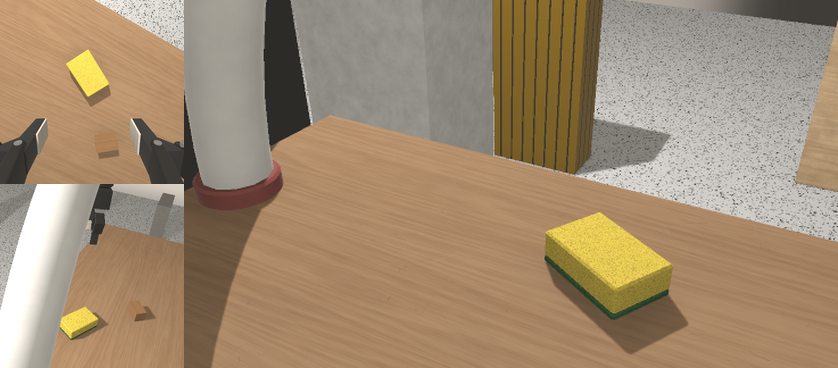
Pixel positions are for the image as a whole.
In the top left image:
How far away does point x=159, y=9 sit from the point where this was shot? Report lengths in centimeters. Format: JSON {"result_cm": 118.7}
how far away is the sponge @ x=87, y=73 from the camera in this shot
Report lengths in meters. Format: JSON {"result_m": 0.385}
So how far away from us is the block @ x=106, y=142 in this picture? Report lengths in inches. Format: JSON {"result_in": 17.0}
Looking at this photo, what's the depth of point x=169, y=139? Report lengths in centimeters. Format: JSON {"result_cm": 47.1}
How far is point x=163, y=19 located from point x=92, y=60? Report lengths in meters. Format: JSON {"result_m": 1.102}
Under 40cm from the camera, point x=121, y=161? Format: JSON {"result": false}
